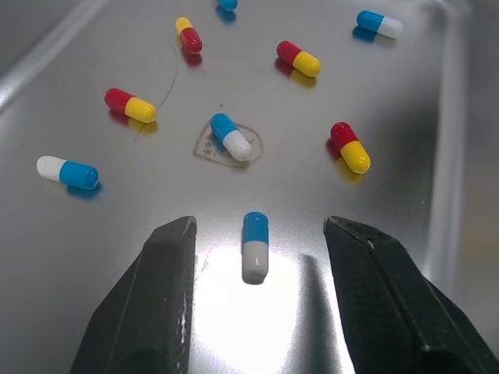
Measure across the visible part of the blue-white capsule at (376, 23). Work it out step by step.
Physical span ~ 2.0 cm
Edges: (357, 16), (400, 32)
Apparent span = sqrt((400 - 357)**2 + (32 - 16)**2) = 46 px
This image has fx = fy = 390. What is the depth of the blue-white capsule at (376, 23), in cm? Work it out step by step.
Distance = focal length * physical span / apparent span = 390 * 2.0 / 46 = 17.0 cm
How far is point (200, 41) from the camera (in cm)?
15.5
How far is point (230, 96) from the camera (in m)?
0.148
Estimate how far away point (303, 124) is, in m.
0.142
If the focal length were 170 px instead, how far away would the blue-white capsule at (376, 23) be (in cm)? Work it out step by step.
Distance = focal length * physical span / apparent span = 170 * 2.0 / 46 = 7.4 cm
